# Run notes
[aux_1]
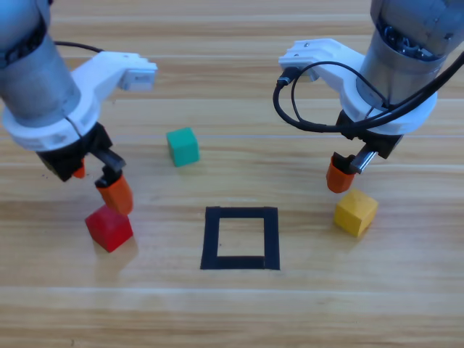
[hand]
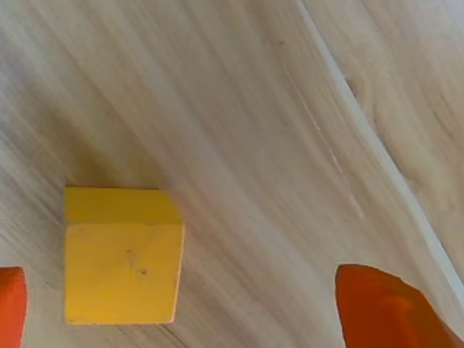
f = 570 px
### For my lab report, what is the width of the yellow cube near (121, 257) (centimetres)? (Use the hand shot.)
4.0

